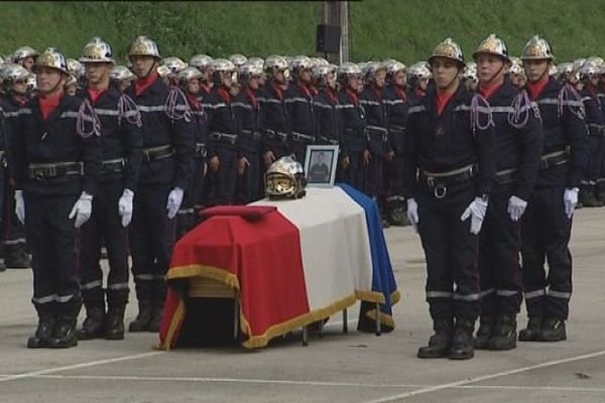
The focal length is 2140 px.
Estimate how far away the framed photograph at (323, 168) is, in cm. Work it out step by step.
Endpoints: (321, 144), (321, 186)
Actual size ≈ 32.4 cm
Size in the image = 186 − 144 = 42 px
Depth = focal length × actual size / size in the image = 2140 × 32.4 / 42 = 1650.9 cm
